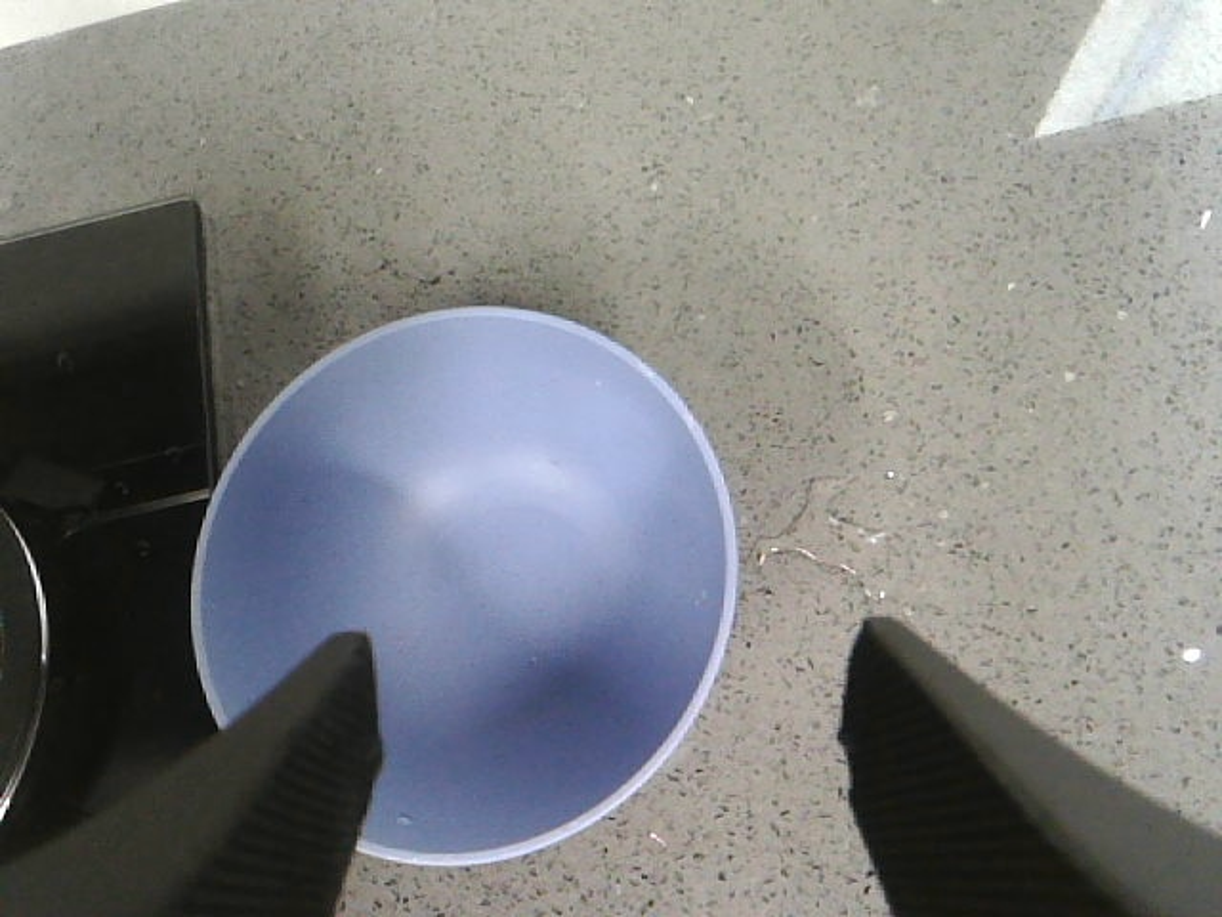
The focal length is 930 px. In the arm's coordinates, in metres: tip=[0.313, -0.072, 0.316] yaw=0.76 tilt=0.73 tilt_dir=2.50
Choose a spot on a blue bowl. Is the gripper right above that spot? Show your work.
Blue bowl: pixel (482, 491)
Going straight down, the gripper lands at: (713, 749)
Error right in the image ≈ -0.074 m
Error up in the image ≈ 0.087 m
Image right, in the arm's axes = (cos(yaw), sin(yaw)) = (cos(0.76), sin(0.76)) = (0.725, 0.689)
Image up, in the arm's axes = (-sin(yaw), cos(yaw)) = (-0.689, 0.725)
Move = error right × image right + error up × image up = -0.074 × (0.725, 0.689) + 0.087 × (-0.689, 0.725) = (-0.114, 0.012) m
Target = tip + move = (0.313, -0.072) + (-0.114, 0.012) = (0.199, -0.060) m
Distance to move = √((-0.114)² + 0.012²) = 0.115 m
Lined up (within 0.02 m)? 0.115 ≥ 0.02, so no
